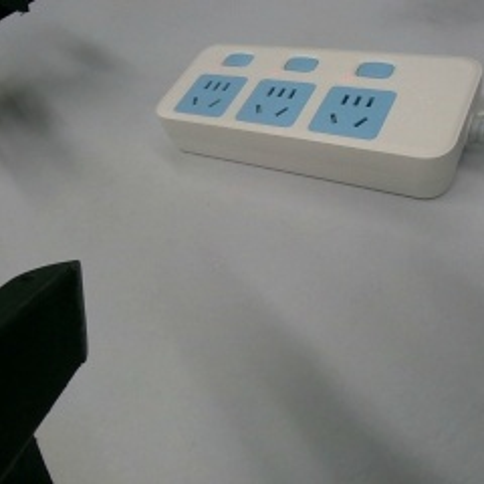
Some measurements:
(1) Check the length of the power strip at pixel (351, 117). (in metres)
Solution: roughly 0.16 metres
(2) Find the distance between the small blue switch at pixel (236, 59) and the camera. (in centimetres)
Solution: roughly 27 centimetres
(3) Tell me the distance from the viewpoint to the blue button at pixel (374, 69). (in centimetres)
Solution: roughly 23 centimetres
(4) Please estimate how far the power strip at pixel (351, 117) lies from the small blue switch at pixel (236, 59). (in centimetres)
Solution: roughly 9 centimetres
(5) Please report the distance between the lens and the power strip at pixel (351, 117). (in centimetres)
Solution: roughly 21 centimetres
